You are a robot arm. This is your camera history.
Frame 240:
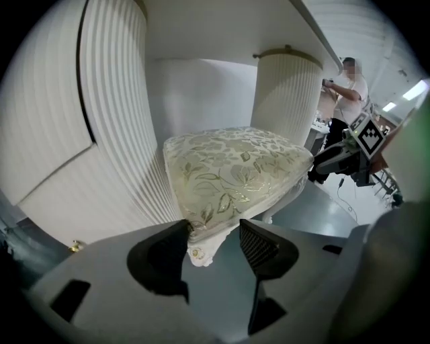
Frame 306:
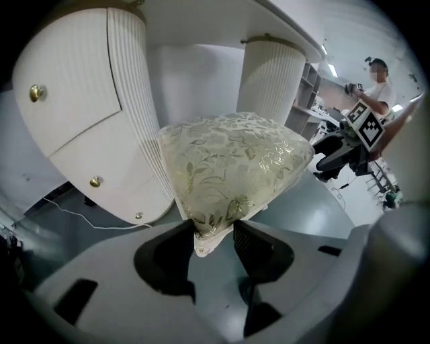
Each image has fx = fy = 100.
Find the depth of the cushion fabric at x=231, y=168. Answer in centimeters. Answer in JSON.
{"estimate_cm": 11.5}
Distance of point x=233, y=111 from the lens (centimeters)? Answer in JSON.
{"estimate_cm": 56.7}
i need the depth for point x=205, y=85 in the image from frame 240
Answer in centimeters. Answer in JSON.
{"estimate_cm": 39.7}
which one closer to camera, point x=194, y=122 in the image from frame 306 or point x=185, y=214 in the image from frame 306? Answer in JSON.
{"estimate": "point x=185, y=214 in the image from frame 306"}
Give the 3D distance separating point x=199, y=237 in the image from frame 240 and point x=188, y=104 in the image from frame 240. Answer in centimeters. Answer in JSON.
{"estimate_cm": 52.0}
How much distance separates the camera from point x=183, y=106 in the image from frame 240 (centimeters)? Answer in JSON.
{"estimate_cm": 41.9}
